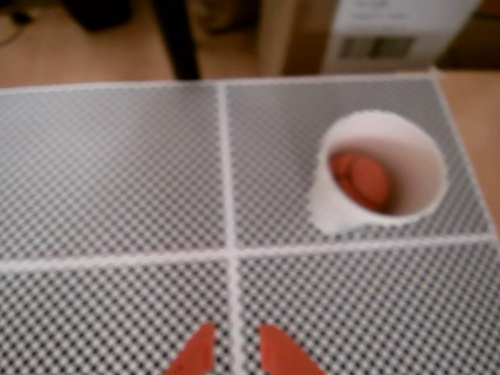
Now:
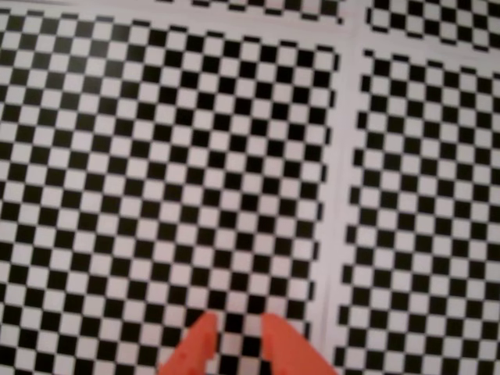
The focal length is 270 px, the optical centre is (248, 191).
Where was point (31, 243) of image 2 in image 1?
[121, 344]
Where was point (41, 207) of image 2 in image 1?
[123, 329]
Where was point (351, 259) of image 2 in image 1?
[243, 325]
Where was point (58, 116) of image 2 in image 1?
[126, 291]
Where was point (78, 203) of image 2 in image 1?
[137, 324]
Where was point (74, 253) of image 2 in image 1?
[138, 345]
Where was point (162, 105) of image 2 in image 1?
[164, 279]
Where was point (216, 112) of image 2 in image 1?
[185, 277]
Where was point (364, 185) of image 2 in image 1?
[243, 294]
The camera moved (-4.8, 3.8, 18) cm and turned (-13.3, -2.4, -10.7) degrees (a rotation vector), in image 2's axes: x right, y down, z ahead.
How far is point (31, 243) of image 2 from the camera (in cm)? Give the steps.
Match in image 1: (121, 344)
Lens distortion: small
Without the rotation = (121, 344) rotated by (13.3, 2.4, 10.7) degrees = (127, 246)
Disparity in x = 127 − 31 = 96 px
Pixels from centre = 127 − 248 = -121 px
Depth = (focal length × move right − pixels from centre × move ahead) / disparity = (270 × (-4.8) − (-121) × 18) / 96 = (-1296 − (-2178)) / 96 = 882 / 96 = 9.2 cm
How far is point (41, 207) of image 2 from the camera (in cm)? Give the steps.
Match in image 1: (123, 329)
Lens distortion: small
Without the rotation = (123, 329) rotated by (13.3, 2.4, 10.7) degrees = (129, 234)
Disparity in x = 129 − 41 = 88 px
Pixels from centre = 129 − 248 = -119 px
Depth = (focal length × move right − pixels from centre × move ahead) / disparity = (270 × (-4.8) − (-119) × 18) / 88 = (-1296 − (-2142)) / 88 = 846 / 88 = 9.6 cm
